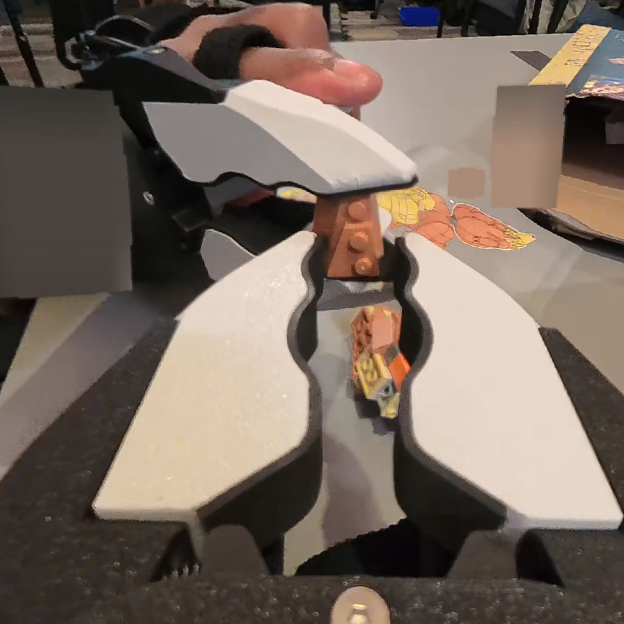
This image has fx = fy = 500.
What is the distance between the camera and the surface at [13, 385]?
I'd say 297 mm.
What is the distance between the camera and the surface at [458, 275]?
I'd say 107 mm.
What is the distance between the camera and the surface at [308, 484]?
I'd say 79 mm.
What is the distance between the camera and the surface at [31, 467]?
I'd say 74 mm.
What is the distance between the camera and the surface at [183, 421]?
I'd say 78 mm.
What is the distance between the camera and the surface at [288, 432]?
I'd say 76 mm.
